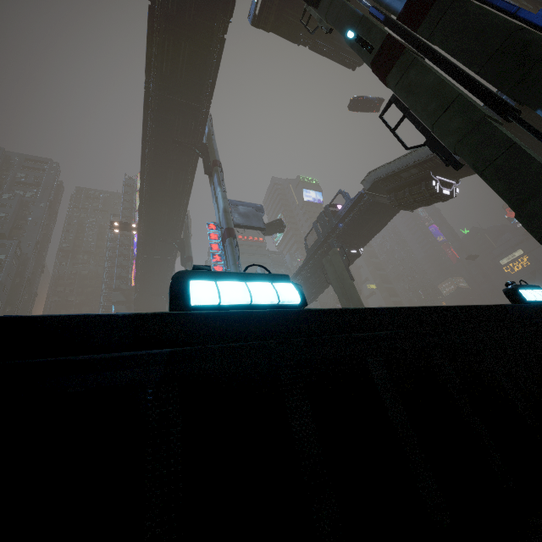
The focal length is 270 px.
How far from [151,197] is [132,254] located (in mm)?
30233

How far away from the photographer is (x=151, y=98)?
24875 mm

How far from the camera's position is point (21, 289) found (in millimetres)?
52062

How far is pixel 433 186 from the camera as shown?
20484 mm

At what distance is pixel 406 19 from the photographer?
7.42 meters

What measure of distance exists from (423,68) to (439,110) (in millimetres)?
1386

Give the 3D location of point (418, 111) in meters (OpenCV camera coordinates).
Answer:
(3.82, -4.12, 7.00)

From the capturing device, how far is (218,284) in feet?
8.13

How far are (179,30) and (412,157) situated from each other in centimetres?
2065

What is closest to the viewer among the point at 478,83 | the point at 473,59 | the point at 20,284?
the point at 473,59

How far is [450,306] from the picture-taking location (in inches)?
150

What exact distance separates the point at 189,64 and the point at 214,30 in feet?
10.9

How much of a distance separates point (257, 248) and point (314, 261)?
151 ft

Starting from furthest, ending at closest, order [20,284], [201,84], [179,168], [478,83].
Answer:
[20,284] > [179,168] > [201,84] > [478,83]

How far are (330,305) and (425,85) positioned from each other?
75686 millimetres

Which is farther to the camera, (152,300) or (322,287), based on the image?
(152,300)

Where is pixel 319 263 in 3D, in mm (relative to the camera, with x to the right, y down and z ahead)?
(5708, -844, 31766)

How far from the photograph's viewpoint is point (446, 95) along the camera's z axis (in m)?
6.37

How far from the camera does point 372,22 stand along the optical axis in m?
8.58

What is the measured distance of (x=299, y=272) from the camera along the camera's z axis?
33.8 meters

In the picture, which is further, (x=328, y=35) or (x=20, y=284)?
(x=20, y=284)

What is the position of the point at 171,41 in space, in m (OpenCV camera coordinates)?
(-7.94, -18.28, 21.62)
